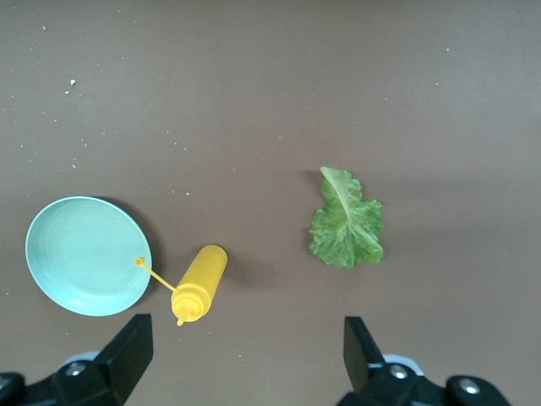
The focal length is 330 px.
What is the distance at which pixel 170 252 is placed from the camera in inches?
20.74

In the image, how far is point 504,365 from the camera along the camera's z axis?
0.554 m

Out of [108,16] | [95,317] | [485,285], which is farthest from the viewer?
[95,317]

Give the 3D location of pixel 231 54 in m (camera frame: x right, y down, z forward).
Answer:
(-0.058, -0.211, 0.457)

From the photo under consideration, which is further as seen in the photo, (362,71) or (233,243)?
(233,243)

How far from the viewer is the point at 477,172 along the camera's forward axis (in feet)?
1.591

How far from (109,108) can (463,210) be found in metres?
0.554

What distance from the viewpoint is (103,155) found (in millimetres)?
494

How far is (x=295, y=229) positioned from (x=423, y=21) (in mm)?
342

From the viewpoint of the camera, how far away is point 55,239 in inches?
20.41

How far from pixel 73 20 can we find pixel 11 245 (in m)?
0.366

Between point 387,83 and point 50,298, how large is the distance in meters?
0.642

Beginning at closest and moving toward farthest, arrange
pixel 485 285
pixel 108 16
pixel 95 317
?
pixel 108 16, pixel 485 285, pixel 95 317

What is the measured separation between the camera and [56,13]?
0.452 metres

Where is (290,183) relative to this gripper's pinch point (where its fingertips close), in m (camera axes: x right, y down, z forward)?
(0.037, -0.091, 0.334)

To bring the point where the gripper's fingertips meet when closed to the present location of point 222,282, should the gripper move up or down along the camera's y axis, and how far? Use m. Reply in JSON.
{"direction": "down", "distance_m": 0.069}

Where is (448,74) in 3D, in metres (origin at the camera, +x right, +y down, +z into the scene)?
(0.247, -0.183, 0.455)

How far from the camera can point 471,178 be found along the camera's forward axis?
48.7cm

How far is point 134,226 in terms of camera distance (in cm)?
49.2

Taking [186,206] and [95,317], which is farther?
[95,317]

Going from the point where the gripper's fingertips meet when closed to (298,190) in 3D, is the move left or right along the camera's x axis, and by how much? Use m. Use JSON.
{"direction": "right", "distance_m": 0.050}

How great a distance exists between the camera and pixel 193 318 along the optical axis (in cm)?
37.9

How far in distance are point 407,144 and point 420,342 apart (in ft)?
1.099

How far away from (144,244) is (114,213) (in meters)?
0.067

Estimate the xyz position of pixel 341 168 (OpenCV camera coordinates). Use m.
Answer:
(0.102, -0.054, 0.491)

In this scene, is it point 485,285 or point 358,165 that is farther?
point 485,285

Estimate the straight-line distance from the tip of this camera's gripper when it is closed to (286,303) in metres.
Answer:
0.393
